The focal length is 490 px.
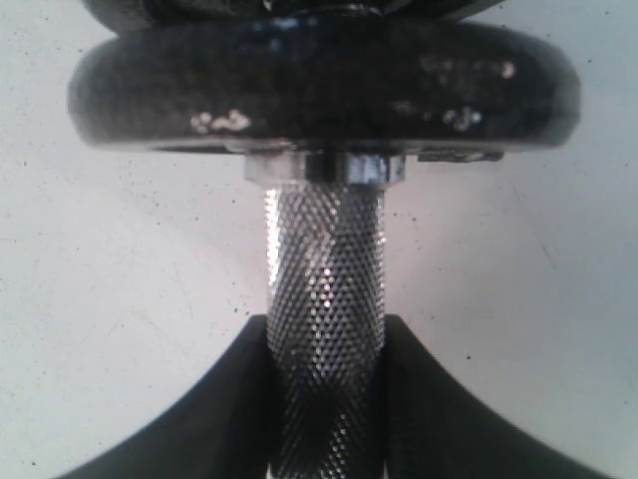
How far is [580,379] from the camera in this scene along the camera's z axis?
14.2 cm

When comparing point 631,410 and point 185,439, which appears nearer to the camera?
point 185,439

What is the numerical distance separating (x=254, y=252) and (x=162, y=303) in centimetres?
3.7

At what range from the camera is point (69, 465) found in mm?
173

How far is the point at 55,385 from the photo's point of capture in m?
0.173

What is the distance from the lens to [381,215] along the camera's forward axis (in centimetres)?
9.2

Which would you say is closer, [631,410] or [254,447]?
[254,447]

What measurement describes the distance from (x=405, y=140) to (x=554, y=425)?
0.122 m

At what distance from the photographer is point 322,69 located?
6.0cm

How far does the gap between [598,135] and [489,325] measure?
0.207 feet

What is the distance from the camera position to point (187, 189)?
0.164 meters

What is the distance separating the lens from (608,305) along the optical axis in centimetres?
14.1

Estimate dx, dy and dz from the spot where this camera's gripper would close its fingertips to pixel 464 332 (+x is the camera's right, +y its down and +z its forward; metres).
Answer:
(0.042, 0.003, 0.028)

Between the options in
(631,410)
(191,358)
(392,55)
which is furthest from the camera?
(191,358)

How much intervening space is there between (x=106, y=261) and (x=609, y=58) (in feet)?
0.557

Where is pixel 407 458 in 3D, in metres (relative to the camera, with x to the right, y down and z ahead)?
(0.014, 0.039, 0.079)

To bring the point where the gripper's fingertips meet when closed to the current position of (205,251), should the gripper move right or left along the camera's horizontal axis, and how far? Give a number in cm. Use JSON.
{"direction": "left", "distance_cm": 3.9}

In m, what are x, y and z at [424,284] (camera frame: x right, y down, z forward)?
(0.033, 0.021, 0.150)

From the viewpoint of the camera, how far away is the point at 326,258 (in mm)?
88

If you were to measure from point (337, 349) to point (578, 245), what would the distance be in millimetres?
90

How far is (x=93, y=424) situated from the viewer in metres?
0.171

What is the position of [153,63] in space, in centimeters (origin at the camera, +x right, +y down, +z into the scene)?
(-2.2, -2.0, 6.5)

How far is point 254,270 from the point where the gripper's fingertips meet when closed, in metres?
0.048

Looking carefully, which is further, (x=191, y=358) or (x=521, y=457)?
(x=191, y=358)

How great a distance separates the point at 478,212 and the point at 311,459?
0.287ft

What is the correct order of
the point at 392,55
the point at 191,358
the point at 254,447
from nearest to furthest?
the point at 392,55 → the point at 254,447 → the point at 191,358

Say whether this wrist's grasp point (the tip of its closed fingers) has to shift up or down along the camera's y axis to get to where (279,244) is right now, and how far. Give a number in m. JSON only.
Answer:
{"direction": "up", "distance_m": 0.027}
